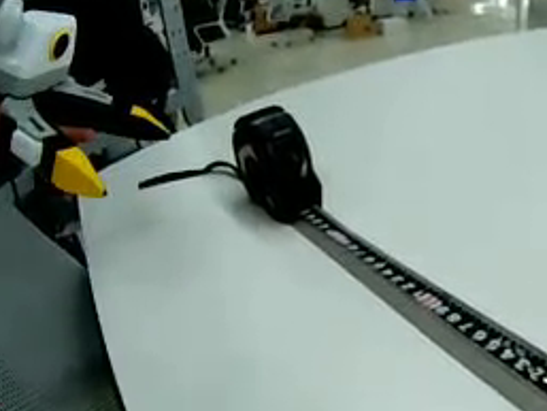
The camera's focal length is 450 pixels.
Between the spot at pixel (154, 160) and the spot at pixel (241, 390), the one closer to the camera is the spot at pixel (241, 390).
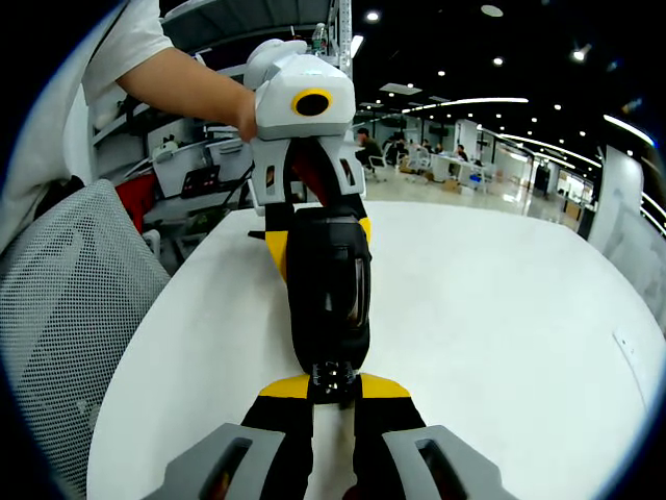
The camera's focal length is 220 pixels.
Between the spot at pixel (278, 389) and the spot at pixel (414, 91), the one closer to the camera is the spot at pixel (278, 389).
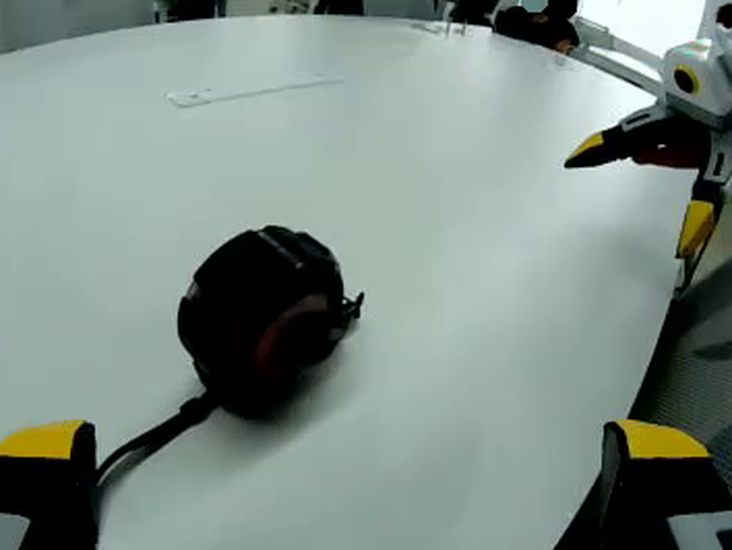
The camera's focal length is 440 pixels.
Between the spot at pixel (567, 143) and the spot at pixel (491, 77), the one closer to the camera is the spot at pixel (567, 143).
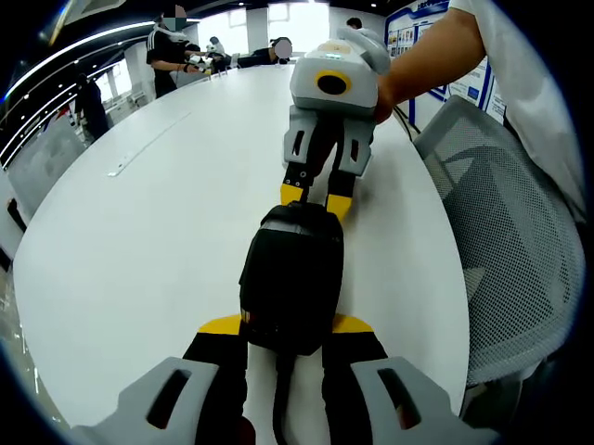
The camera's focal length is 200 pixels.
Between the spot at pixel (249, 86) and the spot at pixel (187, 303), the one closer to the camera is the spot at pixel (187, 303).
